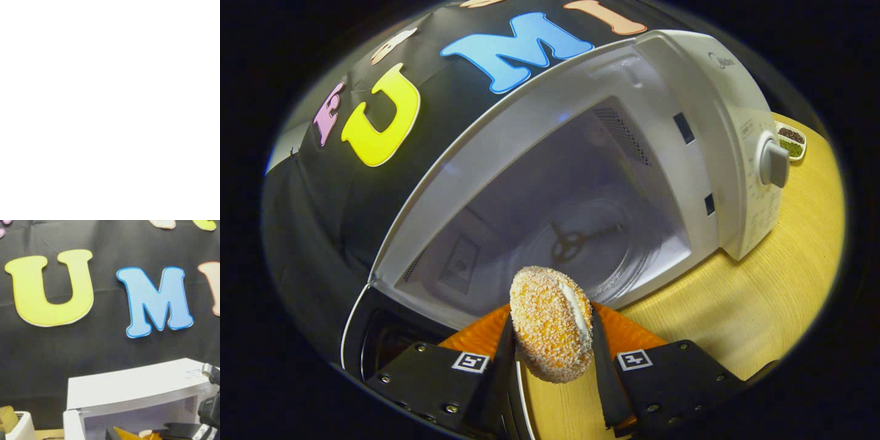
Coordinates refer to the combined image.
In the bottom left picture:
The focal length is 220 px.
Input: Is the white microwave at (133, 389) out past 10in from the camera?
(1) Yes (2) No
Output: (1)
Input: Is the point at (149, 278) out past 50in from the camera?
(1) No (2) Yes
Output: (1)
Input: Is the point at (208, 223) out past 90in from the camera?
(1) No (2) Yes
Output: (1)
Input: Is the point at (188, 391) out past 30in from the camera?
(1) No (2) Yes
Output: (1)
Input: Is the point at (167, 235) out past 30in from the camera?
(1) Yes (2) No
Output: (1)
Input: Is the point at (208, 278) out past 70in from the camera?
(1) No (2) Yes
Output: (1)
